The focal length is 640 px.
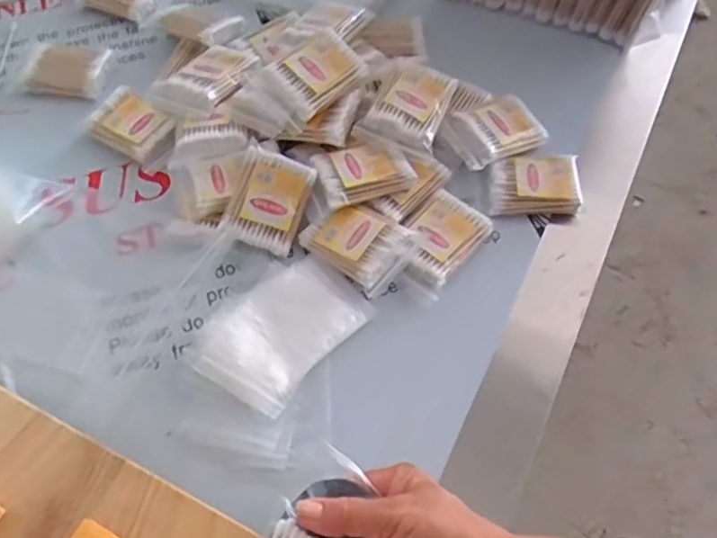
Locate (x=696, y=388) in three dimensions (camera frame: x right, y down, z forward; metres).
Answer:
(0.502, 0.177, 0.955)

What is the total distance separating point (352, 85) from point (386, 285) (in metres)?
0.170

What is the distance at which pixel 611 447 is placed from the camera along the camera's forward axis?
90.5cm

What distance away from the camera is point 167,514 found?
14.23 inches

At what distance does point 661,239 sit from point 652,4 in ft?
1.953

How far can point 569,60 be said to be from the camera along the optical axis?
0.657 m

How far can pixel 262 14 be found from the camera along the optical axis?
642mm

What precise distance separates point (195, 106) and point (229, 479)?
0.298m

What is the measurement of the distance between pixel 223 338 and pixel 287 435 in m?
0.081

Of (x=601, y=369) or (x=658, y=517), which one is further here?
(x=601, y=369)

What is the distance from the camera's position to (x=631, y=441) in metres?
0.912

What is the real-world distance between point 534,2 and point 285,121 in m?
0.304

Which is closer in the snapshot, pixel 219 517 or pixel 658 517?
pixel 219 517

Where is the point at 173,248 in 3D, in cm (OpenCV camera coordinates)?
(-14.7, -1.6, 50.2)

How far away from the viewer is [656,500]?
86.9 centimetres

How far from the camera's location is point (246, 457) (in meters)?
0.425

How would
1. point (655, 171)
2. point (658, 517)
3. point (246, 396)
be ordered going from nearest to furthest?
point (246, 396)
point (658, 517)
point (655, 171)

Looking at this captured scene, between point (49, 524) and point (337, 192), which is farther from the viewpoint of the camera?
point (337, 192)

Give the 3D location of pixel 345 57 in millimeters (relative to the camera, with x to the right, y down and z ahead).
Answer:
(-11, -172, 518)

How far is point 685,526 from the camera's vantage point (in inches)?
33.45

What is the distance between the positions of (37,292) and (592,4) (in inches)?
21.77

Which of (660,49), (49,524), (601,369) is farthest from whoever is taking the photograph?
(601,369)

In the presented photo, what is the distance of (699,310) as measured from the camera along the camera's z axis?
1025 mm
